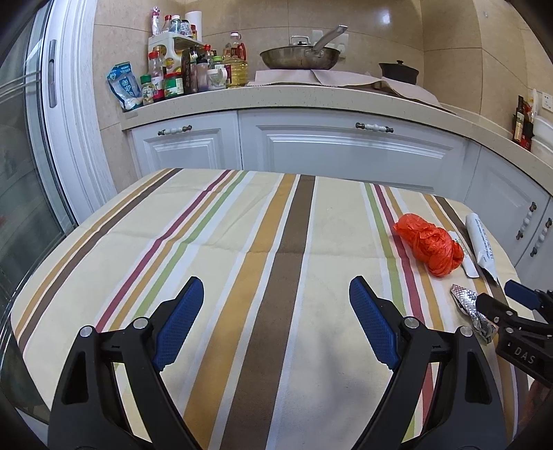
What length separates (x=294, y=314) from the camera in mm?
173

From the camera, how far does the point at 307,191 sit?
0.354m

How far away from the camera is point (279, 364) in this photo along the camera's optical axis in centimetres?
13.6

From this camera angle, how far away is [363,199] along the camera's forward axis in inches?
13.11

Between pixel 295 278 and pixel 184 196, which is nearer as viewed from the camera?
pixel 295 278

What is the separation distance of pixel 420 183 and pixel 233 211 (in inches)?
25.77

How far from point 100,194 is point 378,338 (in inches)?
28.63

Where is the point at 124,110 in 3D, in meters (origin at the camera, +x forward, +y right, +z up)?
(0.501, -0.509, 0.377)

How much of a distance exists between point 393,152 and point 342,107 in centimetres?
21.9

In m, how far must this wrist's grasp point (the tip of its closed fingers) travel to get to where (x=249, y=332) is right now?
0.065

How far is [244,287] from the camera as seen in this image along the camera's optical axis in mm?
197

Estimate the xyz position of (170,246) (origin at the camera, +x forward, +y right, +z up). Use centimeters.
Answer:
(24.5, -13.6, -2.8)

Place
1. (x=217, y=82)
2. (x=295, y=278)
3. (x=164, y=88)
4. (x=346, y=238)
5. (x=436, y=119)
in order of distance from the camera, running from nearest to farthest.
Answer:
(x=295, y=278)
(x=346, y=238)
(x=436, y=119)
(x=164, y=88)
(x=217, y=82)

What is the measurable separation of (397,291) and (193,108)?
0.631m

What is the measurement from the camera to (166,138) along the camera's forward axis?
571mm

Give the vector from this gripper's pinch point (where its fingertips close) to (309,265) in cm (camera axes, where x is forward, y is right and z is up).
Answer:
(8.9, 3.4, -0.9)

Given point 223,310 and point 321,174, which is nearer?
point 223,310

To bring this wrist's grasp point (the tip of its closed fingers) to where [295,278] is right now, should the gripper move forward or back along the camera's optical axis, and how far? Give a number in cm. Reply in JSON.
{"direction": "forward", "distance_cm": 7.5}

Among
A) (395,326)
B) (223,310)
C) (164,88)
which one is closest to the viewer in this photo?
(395,326)

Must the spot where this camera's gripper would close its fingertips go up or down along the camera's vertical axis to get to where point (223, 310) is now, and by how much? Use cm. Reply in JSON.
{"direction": "down", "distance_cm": 4.3}

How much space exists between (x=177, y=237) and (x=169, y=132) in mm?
444

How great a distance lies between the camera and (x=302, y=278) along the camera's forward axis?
206mm

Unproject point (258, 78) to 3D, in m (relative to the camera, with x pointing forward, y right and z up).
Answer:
(0.595, -0.063, 0.486)

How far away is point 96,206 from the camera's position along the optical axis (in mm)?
484

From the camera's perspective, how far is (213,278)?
0.678 ft

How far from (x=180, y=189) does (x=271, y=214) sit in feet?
0.667
